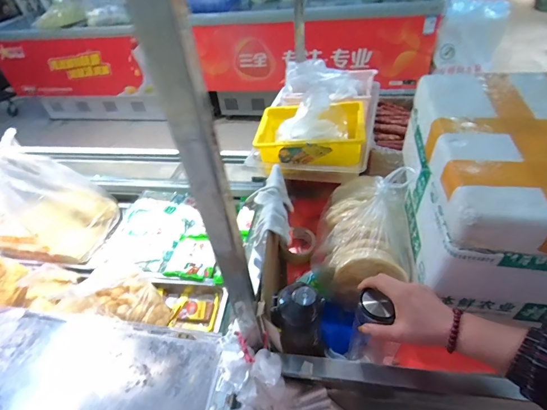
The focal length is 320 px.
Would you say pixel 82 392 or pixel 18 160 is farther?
pixel 18 160

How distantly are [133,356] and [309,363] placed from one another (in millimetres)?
362

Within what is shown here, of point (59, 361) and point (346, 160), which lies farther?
point (346, 160)

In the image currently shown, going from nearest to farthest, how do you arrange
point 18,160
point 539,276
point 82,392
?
point 539,276
point 82,392
point 18,160

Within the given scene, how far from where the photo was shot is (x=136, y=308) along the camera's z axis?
2.945 feet

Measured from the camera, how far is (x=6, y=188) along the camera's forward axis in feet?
3.30

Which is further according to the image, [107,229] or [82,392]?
[107,229]

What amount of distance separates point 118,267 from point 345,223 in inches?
30.90

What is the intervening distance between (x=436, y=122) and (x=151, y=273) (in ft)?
2.96

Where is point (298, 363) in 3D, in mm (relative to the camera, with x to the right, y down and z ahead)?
(42, 267, 543)

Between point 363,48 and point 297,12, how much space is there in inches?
57.67

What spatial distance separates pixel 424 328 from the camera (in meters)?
0.46

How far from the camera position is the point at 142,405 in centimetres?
58.1

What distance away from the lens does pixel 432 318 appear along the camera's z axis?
45.7cm

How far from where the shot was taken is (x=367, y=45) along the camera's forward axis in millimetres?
2426

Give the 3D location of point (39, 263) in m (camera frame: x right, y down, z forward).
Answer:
(-0.829, 0.208, 1.142)

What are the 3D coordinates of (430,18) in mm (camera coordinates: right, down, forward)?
(1151, -1370, 2363)

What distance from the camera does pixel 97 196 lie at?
1256 millimetres

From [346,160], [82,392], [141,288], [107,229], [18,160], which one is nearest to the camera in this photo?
[82,392]

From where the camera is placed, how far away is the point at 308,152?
2.778ft

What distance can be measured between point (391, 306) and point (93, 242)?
1142 millimetres

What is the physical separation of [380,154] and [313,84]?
0.32 meters

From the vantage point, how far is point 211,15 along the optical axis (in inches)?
99.46
